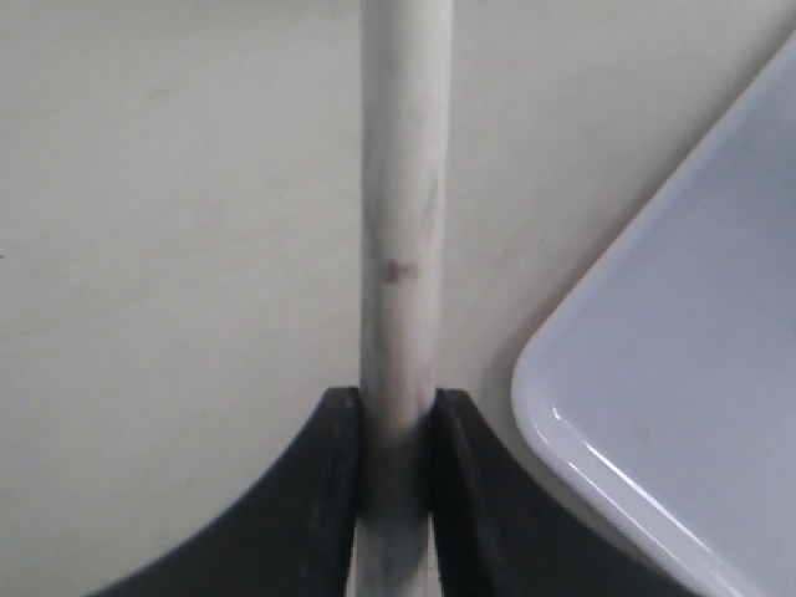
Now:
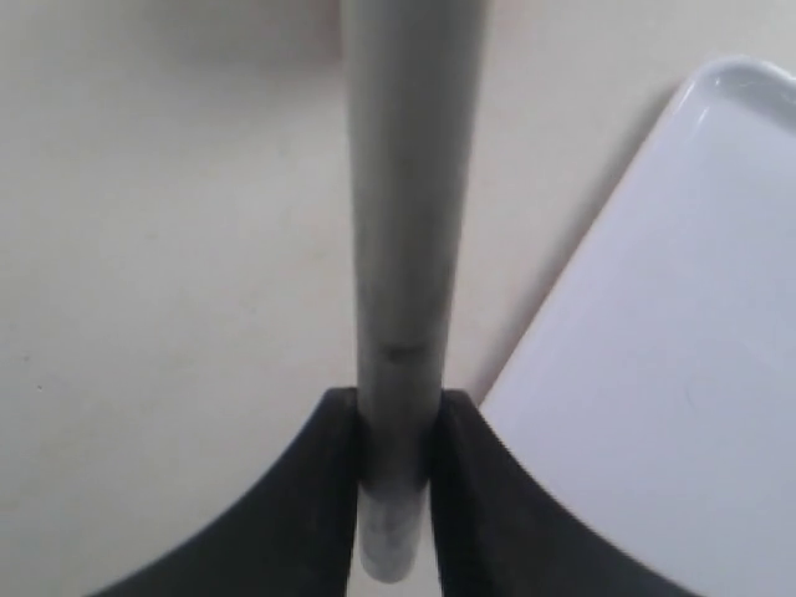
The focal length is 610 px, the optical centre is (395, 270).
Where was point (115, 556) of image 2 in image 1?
[78, 472]
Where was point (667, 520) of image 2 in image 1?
[745, 495]
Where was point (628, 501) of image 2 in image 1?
[703, 469]
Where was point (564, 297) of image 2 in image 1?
[655, 225]
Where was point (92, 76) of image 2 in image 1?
out of view
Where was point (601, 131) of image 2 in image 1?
[721, 33]
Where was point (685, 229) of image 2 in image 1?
out of view
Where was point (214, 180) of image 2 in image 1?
[243, 33]
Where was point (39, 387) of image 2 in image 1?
[0, 259]
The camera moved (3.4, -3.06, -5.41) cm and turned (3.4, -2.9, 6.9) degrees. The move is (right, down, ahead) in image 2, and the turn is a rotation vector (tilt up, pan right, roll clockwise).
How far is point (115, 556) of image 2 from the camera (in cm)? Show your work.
Same point in image 1: (78, 472)
Lens distortion: small
Corrected for the turn = (78, 472) rotated by (-3.4, 2.9, -6.9) degrees = (138, 543)
Disparity in x = 138 - 115 = 23 px
Pixels from centre = 138 - 395 = -257 px
Depth = (focal length × move right - pixels from centre × move ahead) / disparity = (610 × 3.4 - (-257) × (-5.41)) / 23 = (2074 - 1390.37) / 23 = 683.63 / 23 = 29.7 cm
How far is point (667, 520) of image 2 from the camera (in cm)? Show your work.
Same point in image 1: (745, 495)
Lens distortion: small
Corrected for the turn = (745, 495) rotated by (-3.4, 2.9, -6.9) degrees = (824, 497)
Disparity in x = 824 - 667 = 157 px
Pixels from centre = 824 - 395 = 429 px
Depth = (focal length × move right - pixels from centre × move ahead) / disparity = (610 × 3.4 - 429 × (-5.41)) / 157 = (2074 - (-2320.89)) / 157 = 4394.89 / 157 = 28.0 cm
